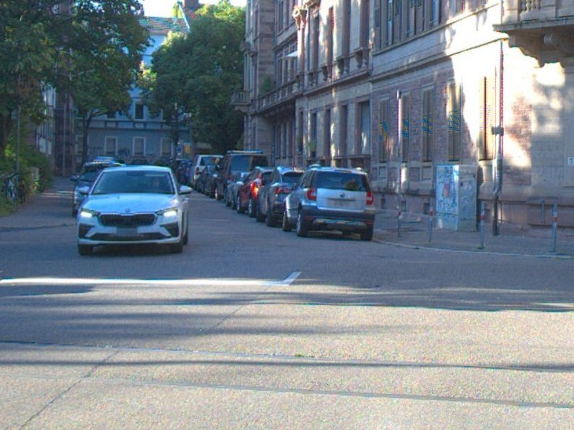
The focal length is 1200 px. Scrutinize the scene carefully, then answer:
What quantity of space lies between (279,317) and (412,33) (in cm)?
2592

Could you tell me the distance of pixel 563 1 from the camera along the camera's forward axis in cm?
2600

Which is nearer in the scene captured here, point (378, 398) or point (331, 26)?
point (378, 398)

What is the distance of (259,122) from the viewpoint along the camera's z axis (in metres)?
76.2

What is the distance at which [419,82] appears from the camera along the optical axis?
36.5 meters

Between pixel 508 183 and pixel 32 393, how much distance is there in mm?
21665

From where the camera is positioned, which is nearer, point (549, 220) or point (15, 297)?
point (15, 297)

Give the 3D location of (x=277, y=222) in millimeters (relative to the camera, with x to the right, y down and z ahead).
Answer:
(-238, 200, 33452)

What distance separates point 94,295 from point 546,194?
15.3m

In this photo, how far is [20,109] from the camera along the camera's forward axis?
41.4 metres

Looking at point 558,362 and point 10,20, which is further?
point 10,20

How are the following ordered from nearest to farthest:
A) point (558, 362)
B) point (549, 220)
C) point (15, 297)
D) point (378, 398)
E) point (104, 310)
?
point (378, 398)
point (558, 362)
point (104, 310)
point (15, 297)
point (549, 220)

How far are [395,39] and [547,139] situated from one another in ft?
41.2

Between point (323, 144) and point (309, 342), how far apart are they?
41.7 metres

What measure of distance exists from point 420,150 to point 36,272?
763 inches

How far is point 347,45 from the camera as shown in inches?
1894

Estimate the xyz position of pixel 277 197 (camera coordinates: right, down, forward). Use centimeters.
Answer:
(-25, -44, 3301)

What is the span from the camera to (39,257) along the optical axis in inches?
868

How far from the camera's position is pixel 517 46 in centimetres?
2705

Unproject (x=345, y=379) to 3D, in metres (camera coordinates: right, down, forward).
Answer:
(0.42, 1.12, 8.70)

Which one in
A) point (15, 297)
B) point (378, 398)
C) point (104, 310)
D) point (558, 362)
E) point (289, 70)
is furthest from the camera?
point (289, 70)

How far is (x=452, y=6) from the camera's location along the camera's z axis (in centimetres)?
3308

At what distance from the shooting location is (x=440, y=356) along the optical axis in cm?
986
